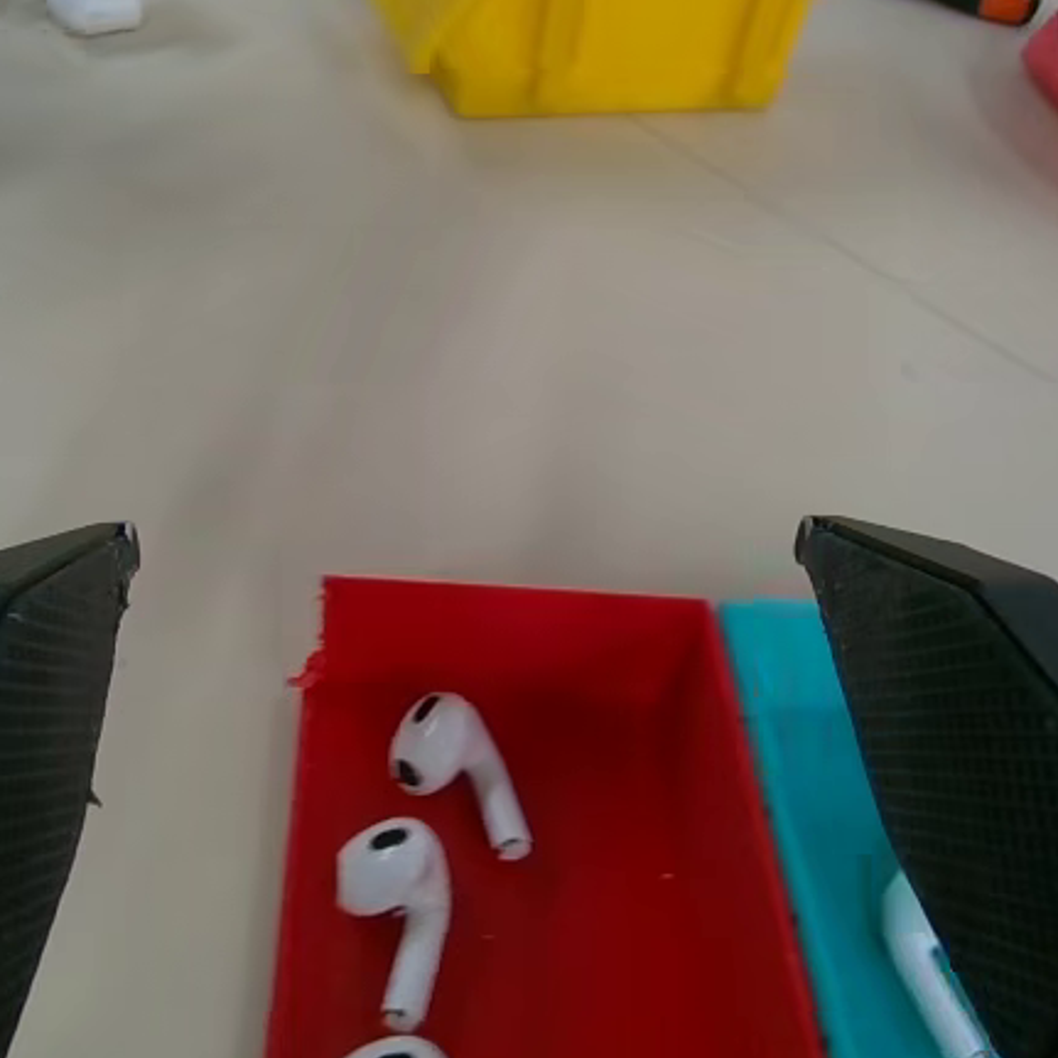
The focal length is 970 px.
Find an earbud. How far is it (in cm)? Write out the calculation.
Pixel: (443, 740)
Edges: (404, 721), (519, 804)
Size in the image = sqrt((519 - 404)^2 + (804 - 721)^2) = 142 px
Real size: about 2.6 cm
Distance from the camera = focal length * real size / size in the image = 970 * 2.6 / 142 = 17.8 cm
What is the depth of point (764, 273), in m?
0.335
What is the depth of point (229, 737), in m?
0.189
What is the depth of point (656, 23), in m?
0.386
